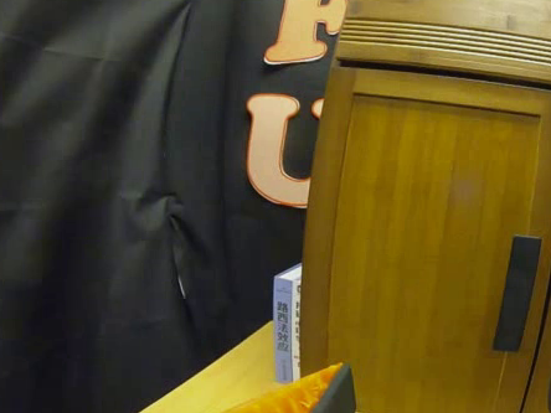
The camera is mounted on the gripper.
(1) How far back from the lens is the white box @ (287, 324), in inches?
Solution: 28 inches.
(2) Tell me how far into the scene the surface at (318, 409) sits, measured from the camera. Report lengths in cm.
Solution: Maybe 12 centimeters.
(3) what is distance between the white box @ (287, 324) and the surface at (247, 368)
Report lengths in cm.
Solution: 16 centimeters
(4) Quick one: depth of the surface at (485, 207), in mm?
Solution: Looks like 369 millimeters.
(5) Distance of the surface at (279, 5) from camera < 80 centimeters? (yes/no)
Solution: No
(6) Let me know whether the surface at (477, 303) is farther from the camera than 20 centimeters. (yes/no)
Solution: Yes
